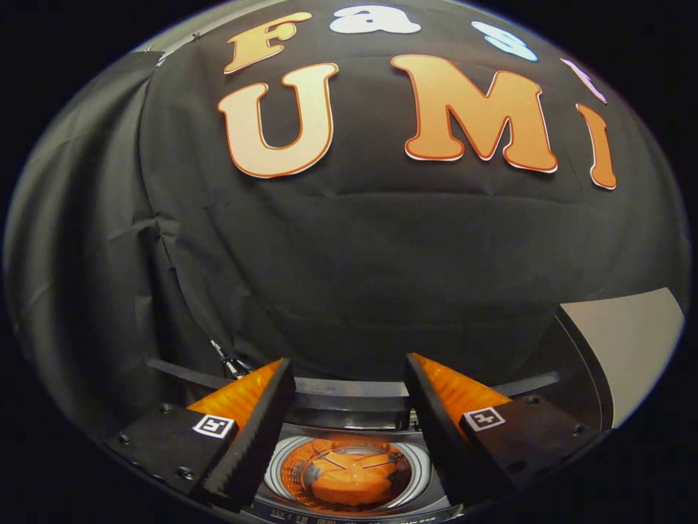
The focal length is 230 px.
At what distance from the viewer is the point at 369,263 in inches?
21.25

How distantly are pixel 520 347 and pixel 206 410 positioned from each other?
2.741ft

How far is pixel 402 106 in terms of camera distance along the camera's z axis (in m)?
0.353

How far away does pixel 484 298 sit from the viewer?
51.9 cm

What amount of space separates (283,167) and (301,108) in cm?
16.3

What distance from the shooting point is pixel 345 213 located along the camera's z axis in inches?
19.55

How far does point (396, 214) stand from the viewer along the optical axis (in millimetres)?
475

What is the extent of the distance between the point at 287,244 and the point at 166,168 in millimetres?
456

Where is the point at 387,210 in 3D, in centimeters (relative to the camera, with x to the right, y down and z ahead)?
(8.1, -12.3, 47.4)

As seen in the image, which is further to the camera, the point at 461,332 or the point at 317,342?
the point at 317,342

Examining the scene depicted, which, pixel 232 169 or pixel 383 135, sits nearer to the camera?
pixel 383 135

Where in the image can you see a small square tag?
(214, 426)

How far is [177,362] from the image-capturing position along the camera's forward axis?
0.588 meters

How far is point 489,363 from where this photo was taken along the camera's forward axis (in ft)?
1.996

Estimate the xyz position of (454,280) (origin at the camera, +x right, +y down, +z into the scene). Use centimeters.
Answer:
(25.0, 5.0, 51.7)

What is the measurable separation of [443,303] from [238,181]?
0.623m

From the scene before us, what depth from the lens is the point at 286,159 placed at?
1.493 feet

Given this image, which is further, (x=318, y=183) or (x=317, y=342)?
(x=317, y=342)
